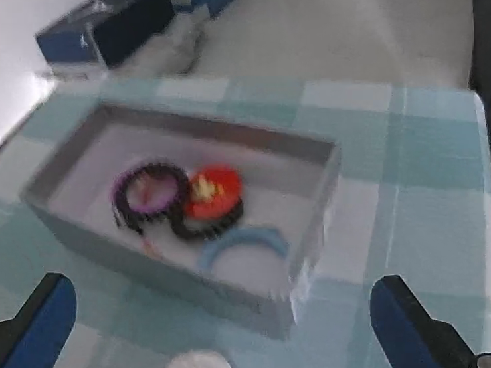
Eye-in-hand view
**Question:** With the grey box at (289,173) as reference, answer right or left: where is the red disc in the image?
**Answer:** Left

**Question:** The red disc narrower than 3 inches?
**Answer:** Yep

